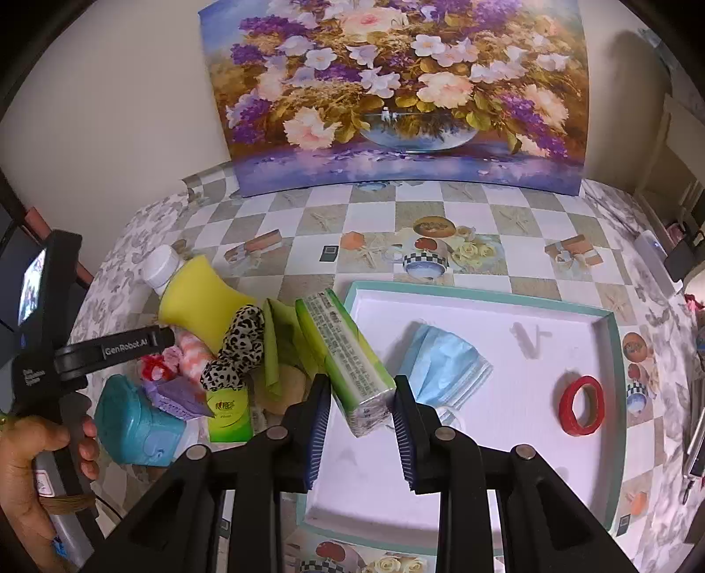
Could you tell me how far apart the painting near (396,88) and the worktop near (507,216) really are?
Approx. 0.232m
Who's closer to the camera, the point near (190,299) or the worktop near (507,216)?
The point near (190,299)
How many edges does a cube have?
Twelve edges
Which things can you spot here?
Face mask, tape roll, green packet, tray, yellow cup, flower painting
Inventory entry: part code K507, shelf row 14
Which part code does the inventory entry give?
The part code is K507.
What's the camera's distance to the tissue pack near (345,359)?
Approx. 0.110m
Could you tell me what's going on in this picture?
A black gripper holds a green and white packet over a white tray on a table, with a pile of assorted items to the left and a flower painting behind.
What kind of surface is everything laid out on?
Everything is on a table with a checkered, patterned covering.
